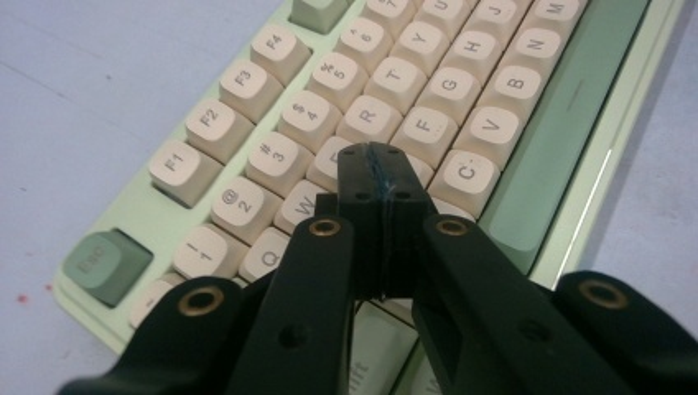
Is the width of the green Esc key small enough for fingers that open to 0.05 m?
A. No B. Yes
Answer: B. Yes
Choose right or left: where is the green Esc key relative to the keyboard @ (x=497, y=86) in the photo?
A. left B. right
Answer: A. left
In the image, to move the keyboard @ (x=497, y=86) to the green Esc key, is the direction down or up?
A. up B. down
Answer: B. down
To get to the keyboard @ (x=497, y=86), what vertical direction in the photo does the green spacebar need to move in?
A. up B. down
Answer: A. up
